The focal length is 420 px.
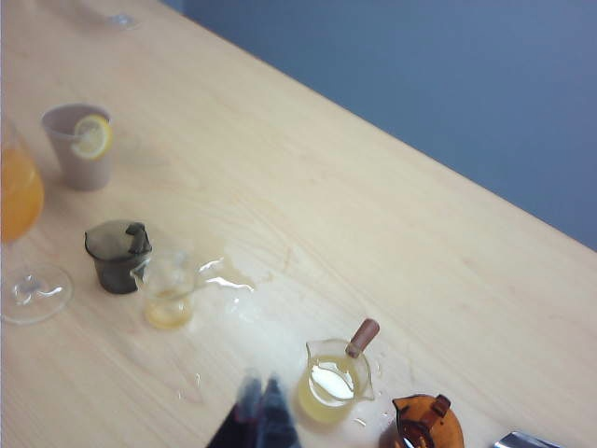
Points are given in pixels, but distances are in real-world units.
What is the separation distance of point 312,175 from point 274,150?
0.08m

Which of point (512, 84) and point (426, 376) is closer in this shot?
point (426, 376)

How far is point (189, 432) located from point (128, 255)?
0.19 metres

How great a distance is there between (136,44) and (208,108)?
0.848 ft

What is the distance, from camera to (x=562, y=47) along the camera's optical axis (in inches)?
21.80

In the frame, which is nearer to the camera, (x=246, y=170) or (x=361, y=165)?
(x=246, y=170)

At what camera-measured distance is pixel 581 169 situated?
61.7 centimetres

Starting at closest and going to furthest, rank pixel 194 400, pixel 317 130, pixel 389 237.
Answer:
pixel 194 400 → pixel 389 237 → pixel 317 130

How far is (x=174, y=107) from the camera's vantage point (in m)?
0.73

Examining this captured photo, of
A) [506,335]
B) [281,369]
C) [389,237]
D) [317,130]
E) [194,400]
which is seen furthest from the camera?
[317,130]

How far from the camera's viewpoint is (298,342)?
46.5 cm

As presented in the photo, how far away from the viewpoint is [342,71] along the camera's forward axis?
2.605 feet

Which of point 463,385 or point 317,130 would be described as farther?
point 317,130

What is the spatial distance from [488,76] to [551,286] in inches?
12.53

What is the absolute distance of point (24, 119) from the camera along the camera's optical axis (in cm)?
63.8

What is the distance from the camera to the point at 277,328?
1.550ft

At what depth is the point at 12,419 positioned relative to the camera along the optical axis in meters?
0.36

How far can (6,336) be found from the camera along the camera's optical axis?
16.09 inches

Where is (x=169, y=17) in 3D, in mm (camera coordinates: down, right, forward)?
(-473, -310, 982)

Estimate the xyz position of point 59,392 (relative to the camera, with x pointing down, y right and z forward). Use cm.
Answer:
(15.3, -22.0, 38.3)

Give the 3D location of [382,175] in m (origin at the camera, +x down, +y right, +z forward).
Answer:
(-0.081, 0.133, 0.716)

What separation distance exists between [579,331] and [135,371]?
0.54m

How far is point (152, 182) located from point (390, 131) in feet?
1.44
